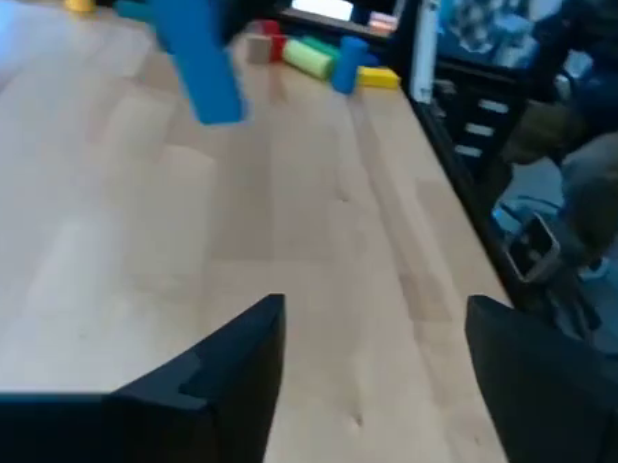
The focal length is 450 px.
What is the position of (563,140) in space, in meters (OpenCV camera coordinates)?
(0.444, -0.158, 0.754)

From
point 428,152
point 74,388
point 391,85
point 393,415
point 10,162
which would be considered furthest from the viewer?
point 391,85

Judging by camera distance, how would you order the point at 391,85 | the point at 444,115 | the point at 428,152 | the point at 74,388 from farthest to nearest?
the point at 444,115 → the point at 391,85 → the point at 428,152 → the point at 74,388

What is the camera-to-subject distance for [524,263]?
0.33 metres

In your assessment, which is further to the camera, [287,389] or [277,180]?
[277,180]

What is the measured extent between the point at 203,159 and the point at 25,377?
0.21 metres

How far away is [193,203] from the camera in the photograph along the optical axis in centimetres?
33.4

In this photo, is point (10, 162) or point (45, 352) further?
point (10, 162)

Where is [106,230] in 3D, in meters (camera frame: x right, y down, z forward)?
(-0.133, 0.000, 0.295)

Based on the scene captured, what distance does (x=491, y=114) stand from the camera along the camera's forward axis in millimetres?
704

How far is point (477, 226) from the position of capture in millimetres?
396

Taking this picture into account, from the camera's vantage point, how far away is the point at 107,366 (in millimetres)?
227

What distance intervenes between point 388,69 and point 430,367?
1.591 ft

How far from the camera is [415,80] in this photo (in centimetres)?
58.8

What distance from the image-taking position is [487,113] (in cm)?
70.2

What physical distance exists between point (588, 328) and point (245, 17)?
0.941 feet

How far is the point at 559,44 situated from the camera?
25.87 inches

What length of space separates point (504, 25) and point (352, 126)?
2.02 m

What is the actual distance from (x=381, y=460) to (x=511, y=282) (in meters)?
0.19

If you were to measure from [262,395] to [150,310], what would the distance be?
0.634ft

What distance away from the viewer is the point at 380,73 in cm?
58.6

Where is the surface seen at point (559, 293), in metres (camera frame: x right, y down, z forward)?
(0.181, 0.045, 0.310)
